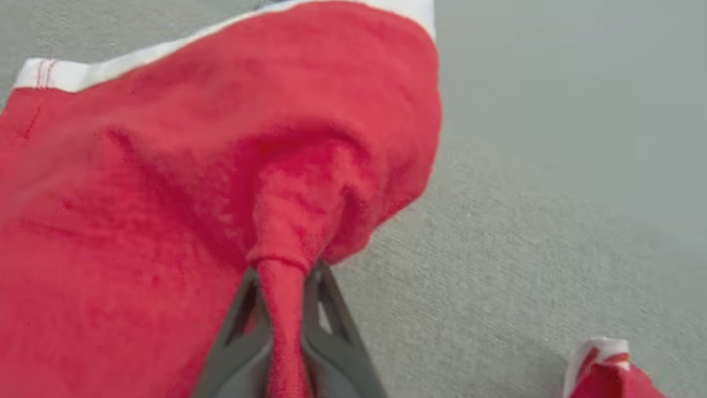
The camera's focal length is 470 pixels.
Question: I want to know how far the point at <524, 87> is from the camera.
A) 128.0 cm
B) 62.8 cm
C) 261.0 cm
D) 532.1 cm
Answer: B

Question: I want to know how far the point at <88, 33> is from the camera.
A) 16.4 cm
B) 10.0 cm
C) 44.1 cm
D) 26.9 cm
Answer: D

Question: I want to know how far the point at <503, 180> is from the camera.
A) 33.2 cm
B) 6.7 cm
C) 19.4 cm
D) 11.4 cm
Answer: A

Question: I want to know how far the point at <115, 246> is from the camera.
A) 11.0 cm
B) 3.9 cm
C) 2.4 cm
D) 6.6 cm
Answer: A

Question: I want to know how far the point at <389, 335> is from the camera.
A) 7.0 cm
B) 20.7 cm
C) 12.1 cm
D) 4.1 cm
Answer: B

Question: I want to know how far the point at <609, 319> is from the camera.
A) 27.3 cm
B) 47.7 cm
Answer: A

